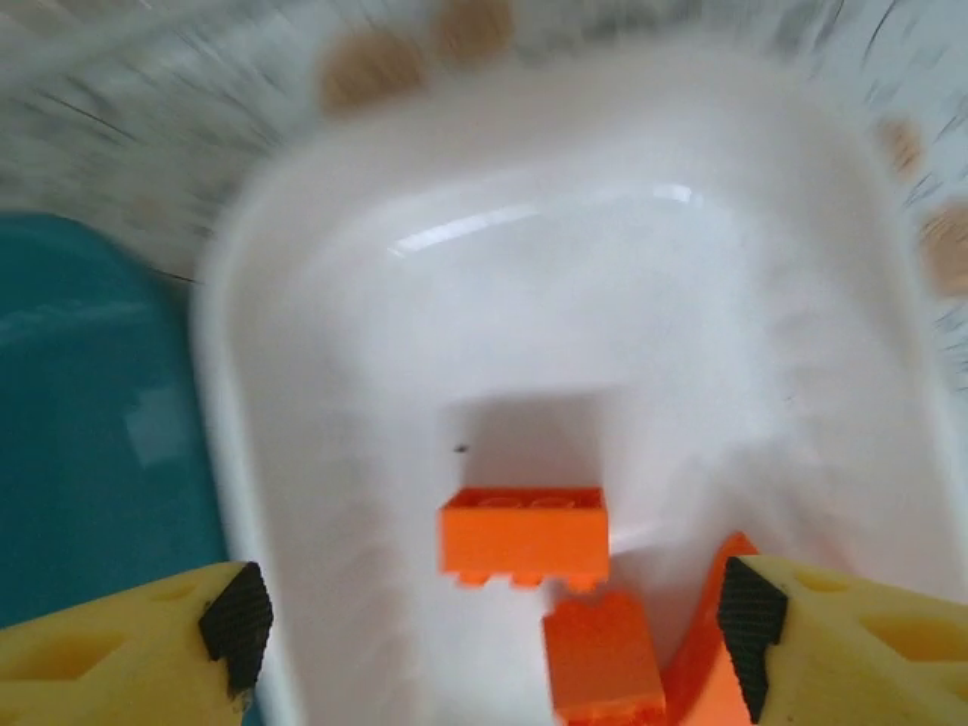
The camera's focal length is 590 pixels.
How far are the pincers' tips from the white tub at pixel (301, 380), in mm? Answer: 95
